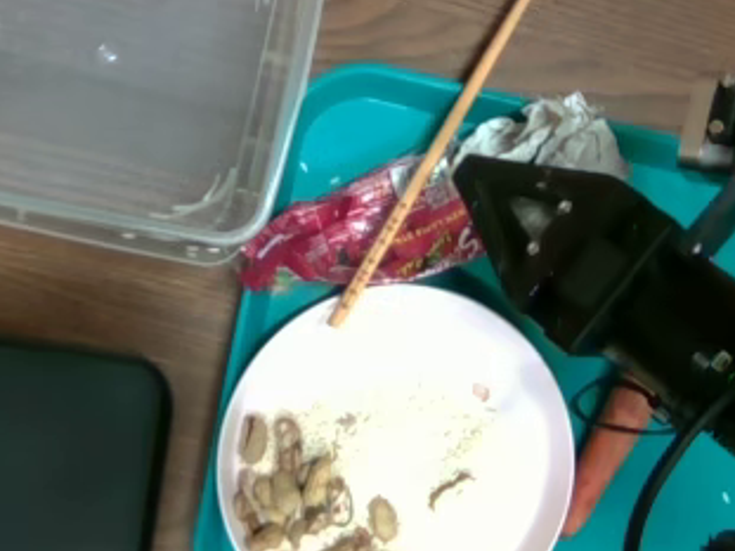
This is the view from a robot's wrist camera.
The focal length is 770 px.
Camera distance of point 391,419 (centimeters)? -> 40.4 cm
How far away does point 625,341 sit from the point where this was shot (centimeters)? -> 30.9 cm
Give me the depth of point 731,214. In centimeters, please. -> 31.5 cm
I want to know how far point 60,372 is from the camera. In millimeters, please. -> 387 mm
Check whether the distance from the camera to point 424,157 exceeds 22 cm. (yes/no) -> yes
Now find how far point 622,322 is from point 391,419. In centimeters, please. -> 14.2 cm
